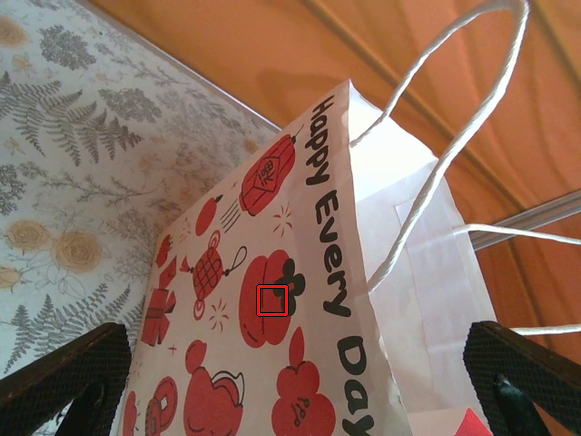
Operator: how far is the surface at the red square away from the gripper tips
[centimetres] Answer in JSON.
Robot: {"result_cm": 10.3}
